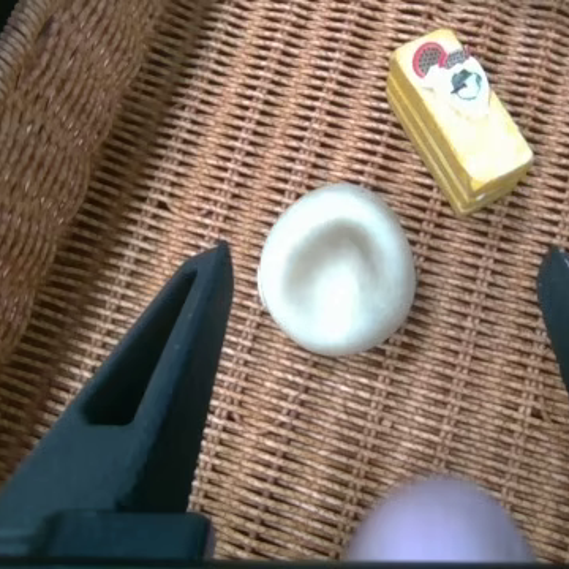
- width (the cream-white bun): 5.8 cm
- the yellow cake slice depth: 18.5 cm
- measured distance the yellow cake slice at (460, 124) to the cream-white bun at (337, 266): 6.8 cm
